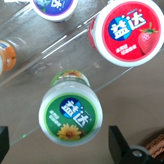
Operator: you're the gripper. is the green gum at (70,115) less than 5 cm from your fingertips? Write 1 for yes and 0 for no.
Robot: 1
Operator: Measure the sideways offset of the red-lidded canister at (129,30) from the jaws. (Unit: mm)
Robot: right by 54 mm
